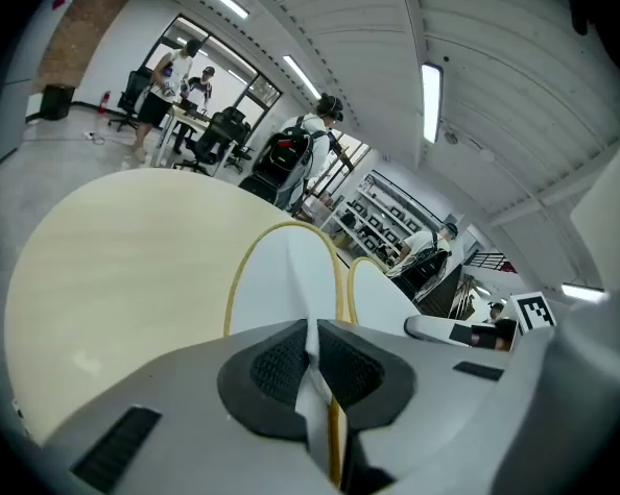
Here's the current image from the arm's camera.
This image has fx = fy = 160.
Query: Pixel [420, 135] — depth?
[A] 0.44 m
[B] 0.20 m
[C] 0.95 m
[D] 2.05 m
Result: [D]
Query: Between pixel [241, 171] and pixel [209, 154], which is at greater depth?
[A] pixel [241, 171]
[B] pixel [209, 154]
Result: [A]
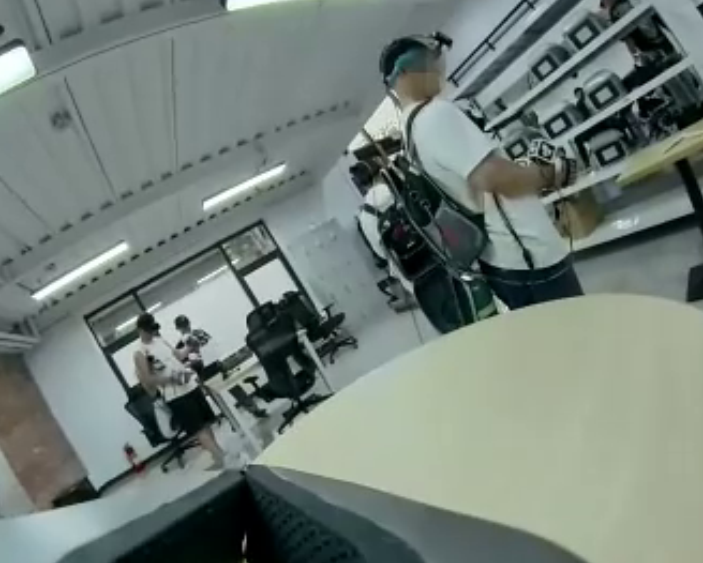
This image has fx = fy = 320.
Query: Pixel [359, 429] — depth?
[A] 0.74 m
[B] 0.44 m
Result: [A]
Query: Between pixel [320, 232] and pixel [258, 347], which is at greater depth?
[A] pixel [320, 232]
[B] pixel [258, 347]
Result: [A]
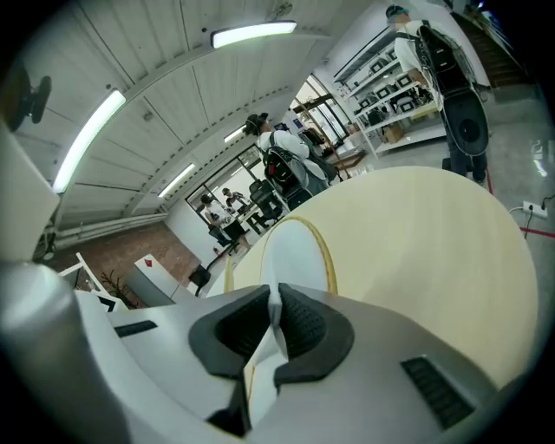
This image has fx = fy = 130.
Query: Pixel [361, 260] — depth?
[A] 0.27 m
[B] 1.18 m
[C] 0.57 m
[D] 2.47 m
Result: [A]
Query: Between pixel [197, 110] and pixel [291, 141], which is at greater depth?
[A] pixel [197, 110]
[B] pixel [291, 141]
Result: [A]
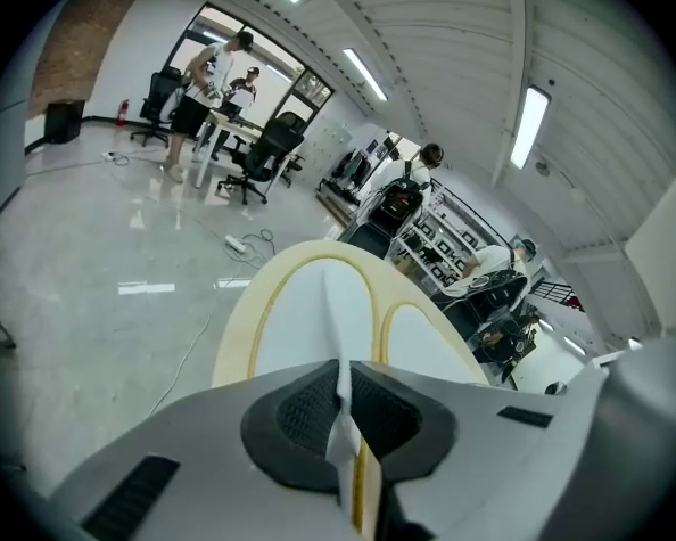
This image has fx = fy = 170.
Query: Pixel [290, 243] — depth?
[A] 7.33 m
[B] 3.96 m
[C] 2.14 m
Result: [C]
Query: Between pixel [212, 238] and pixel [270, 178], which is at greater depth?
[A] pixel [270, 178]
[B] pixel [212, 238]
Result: [A]
